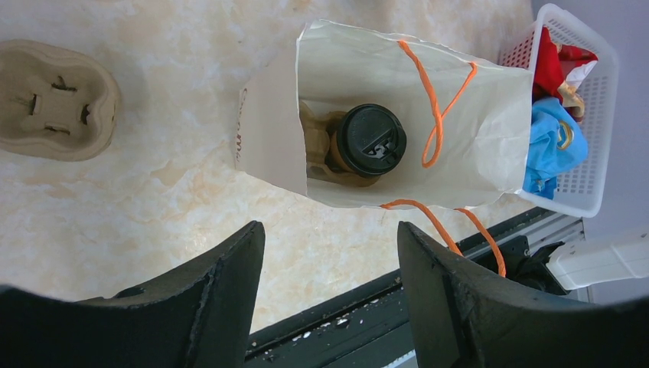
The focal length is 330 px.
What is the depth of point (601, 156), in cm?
65.2
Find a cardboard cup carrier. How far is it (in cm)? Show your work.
Position in the image: (53, 103)
Opposite edges: (48, 158), (63, 48)
Size in pixels = √((63 − 48)² + (158 − 48)²) = 111 px
True size ≈ 10.5 cm
Depth = focal length × true size ÷ size in pixels = 330 × 10.5 ÷ 111 = 31.2 cm
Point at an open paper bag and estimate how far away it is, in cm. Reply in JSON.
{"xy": [490, 130], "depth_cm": 32.5}
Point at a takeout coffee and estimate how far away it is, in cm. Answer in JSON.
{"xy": [371, 142], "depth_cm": 39.5}
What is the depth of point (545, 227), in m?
0.74
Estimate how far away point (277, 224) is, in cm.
47.9
